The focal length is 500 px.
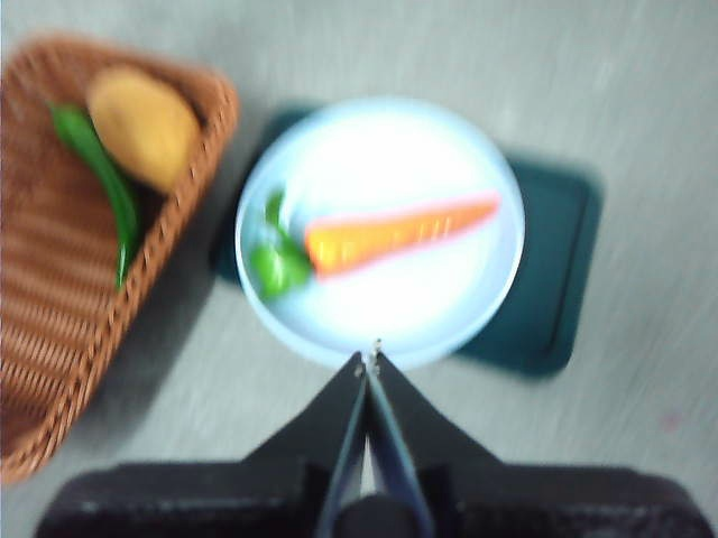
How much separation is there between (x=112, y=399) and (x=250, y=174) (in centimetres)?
19.5

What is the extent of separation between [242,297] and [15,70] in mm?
244

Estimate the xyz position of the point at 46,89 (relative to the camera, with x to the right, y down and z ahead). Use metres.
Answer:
(-0.255, -0.142, 0.402)

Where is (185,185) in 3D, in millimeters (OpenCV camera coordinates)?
(-120, -54, 334)

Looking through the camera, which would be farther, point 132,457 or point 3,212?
point 3,212

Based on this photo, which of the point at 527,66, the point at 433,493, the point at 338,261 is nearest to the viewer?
the point at 433,493

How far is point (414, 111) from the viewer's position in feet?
1.262

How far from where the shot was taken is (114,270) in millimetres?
377

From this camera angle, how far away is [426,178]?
38.6 cm

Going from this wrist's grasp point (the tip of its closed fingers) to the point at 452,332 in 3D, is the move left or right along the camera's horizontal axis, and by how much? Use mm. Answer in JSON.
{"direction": "right", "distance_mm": 53}

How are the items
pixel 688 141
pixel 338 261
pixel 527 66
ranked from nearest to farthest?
pixel 338 261, pixel 688 141, pixel 527 66

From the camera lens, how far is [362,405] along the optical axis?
0.353ft

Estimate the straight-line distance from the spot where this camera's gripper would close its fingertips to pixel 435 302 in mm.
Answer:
233

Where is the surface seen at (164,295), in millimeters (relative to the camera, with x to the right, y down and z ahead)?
(-152, 21, 378)

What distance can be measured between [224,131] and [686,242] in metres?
0.334

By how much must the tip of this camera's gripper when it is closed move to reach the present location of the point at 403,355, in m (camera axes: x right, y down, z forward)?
(0.021, 0.027, 0.199)

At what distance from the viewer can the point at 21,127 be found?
394mm

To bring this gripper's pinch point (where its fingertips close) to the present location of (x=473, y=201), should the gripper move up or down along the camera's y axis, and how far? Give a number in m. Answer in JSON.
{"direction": "up", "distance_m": 0.076}

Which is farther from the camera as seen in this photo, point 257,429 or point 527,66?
point 527,66

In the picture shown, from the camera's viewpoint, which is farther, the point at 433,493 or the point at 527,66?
the point at 527,66

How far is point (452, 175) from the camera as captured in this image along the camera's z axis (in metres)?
0.379

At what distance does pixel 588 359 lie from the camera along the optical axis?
1.108 feet

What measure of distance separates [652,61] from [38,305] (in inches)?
20.44

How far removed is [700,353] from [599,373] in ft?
0.221

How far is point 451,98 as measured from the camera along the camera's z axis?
16.77 inches

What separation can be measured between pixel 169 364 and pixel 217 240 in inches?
3.80

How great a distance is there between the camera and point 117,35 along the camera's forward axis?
47.8 centimetres
